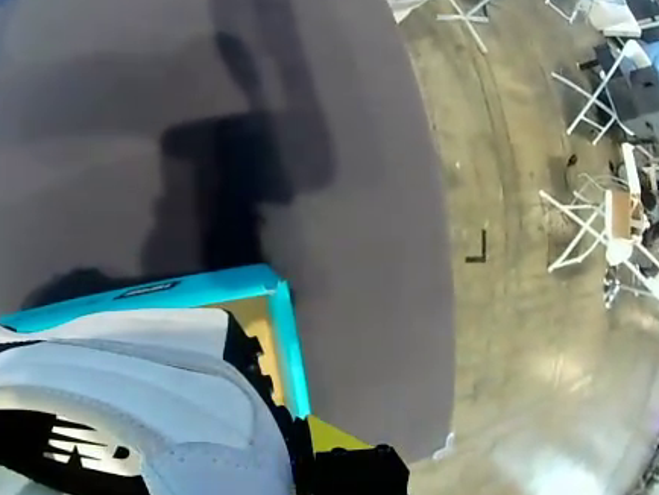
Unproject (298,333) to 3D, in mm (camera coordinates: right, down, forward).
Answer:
(-34, 95, 348)

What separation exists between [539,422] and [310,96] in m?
2.30

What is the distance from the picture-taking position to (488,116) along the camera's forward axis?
134.3 centimetres

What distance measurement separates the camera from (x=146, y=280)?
0.986 ft

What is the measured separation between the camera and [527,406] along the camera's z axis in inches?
59.47

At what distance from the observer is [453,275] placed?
40.3 centimetres

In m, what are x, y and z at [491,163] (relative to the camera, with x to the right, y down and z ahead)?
(0.764, -0.413, 1.342)

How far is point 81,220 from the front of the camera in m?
0.28

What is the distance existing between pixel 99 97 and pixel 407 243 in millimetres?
412

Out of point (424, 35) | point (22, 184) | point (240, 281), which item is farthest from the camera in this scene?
point (424, 35)

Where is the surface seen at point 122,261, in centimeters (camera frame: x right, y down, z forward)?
(-22.1, 0.9, 29.4)

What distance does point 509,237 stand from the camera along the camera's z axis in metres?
1.38

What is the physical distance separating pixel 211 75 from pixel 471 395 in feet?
5.34

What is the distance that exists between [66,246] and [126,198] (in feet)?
0.31

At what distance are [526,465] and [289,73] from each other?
2.59m

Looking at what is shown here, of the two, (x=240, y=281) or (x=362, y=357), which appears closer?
(x=240, y=281)

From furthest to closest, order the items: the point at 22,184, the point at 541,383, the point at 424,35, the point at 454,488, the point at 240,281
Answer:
1. the point at 541,383
2. the point at 454,488
3. the point at 424,35
4. the point at 22,184
5. the point at 240,281

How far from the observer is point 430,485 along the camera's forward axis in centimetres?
135.6

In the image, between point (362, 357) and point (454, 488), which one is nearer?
point (362, 357)

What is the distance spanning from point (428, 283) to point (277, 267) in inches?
7.51

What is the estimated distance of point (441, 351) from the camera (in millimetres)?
402

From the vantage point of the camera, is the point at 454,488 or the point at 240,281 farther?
the point at 454,488

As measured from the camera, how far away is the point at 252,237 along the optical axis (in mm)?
332
